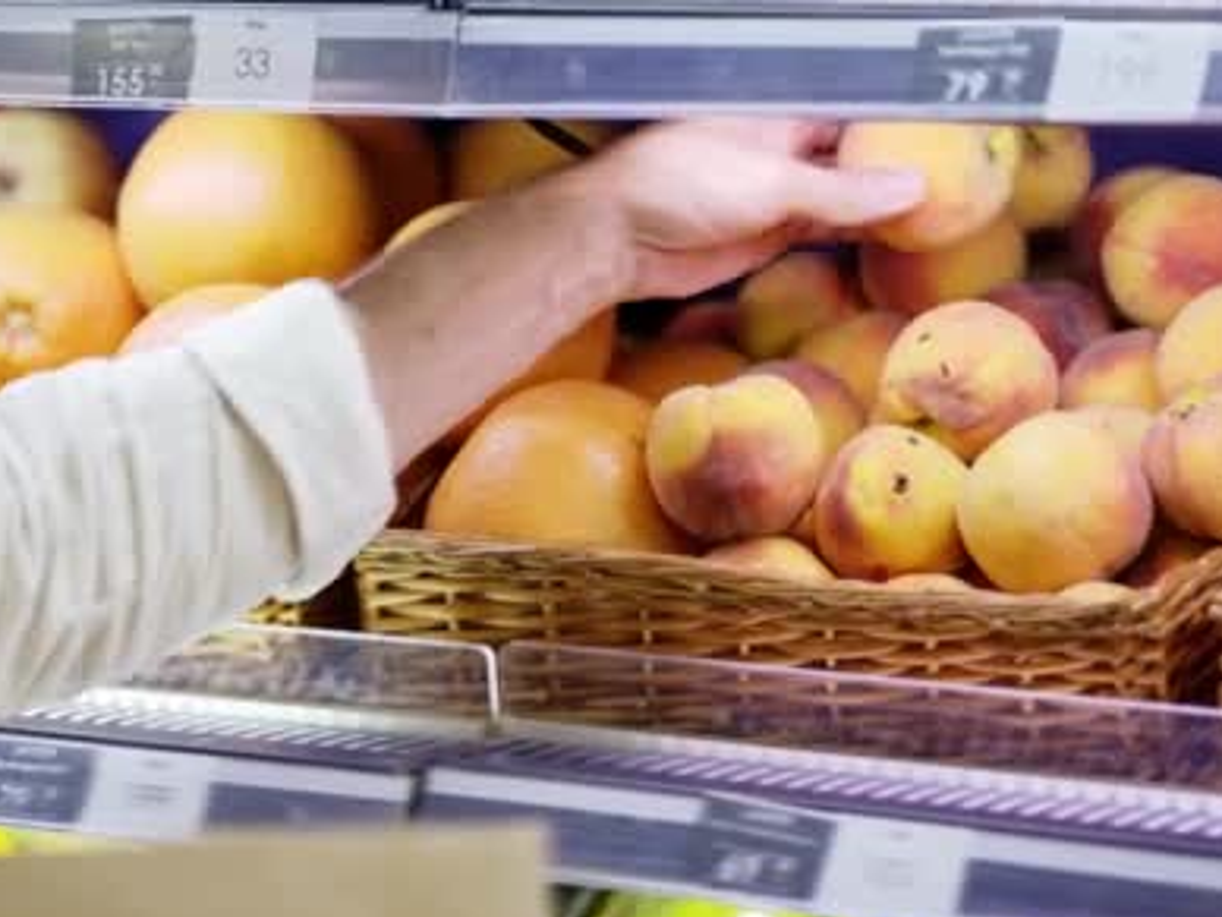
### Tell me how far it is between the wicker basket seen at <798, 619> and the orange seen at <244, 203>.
about 33 centimetres

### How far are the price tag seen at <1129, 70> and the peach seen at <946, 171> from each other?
about 22 centimetres

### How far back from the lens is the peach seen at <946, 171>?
about 163 centimetres

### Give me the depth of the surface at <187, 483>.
about 146 centimetres

